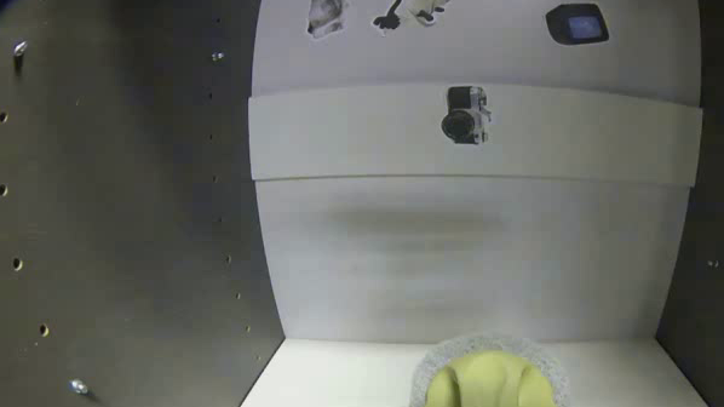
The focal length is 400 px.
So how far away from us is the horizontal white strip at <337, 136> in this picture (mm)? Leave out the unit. 273
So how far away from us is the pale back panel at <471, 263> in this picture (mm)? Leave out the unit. 272
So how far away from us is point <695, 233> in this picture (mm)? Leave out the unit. 201
